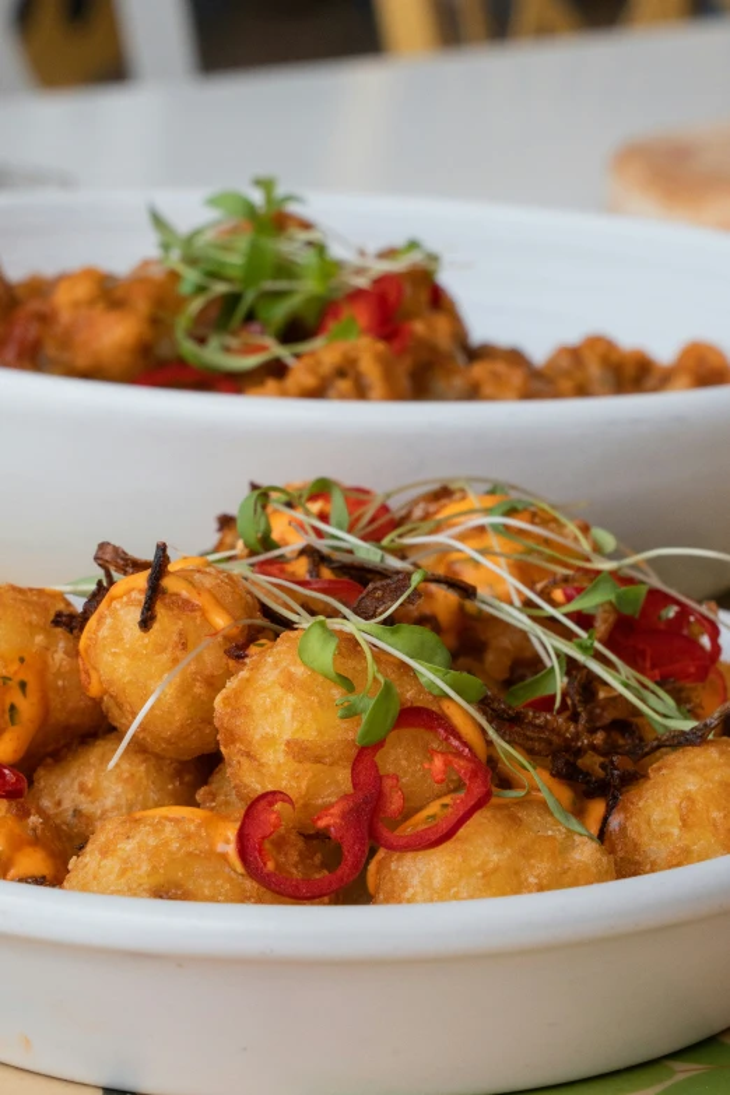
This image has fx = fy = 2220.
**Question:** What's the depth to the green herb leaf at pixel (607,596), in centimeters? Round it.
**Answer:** 40

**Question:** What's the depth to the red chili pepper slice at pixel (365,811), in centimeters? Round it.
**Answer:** 36

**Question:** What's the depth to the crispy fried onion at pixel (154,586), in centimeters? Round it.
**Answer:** 38

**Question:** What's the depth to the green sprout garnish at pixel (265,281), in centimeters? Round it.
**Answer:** 59

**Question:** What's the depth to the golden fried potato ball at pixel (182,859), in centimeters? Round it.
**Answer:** 36

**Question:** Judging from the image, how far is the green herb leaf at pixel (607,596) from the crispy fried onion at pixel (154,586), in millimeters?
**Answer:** 83

